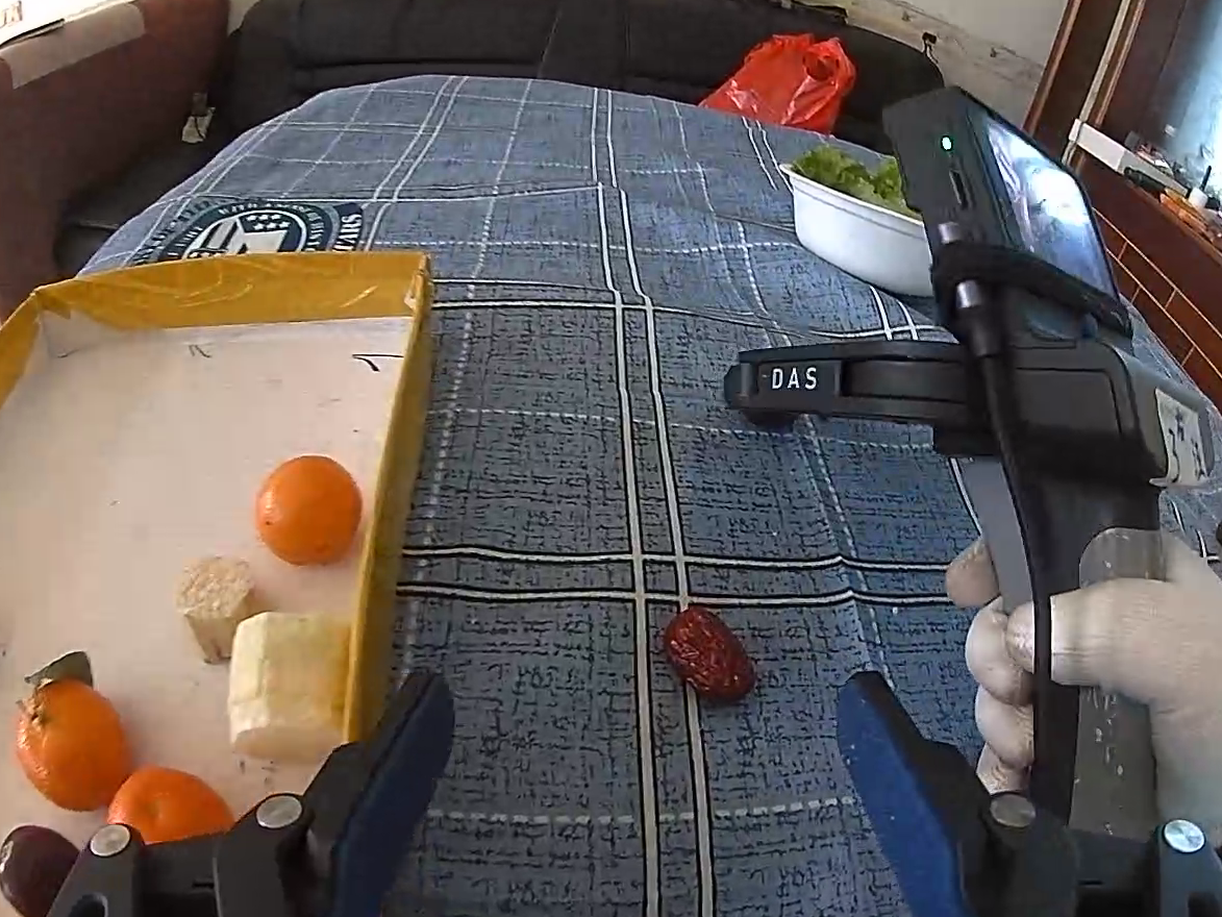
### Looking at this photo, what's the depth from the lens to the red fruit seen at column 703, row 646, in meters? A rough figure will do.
Roughly 0.18m.

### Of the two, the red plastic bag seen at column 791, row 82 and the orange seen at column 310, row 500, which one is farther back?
The red plastic bag.

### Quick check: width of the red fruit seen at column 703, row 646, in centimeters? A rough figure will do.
Roughly 2cm.

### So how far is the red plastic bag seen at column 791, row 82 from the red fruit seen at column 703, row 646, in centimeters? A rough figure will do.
Roughly 107cm.

